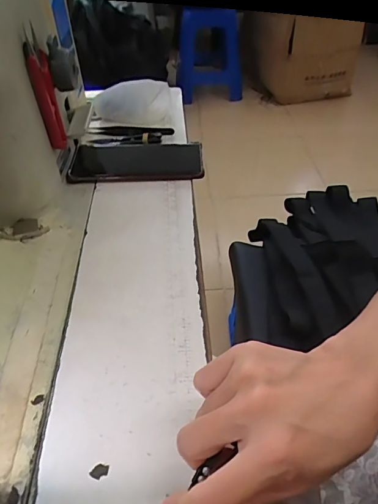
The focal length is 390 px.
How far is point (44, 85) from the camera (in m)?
0.381
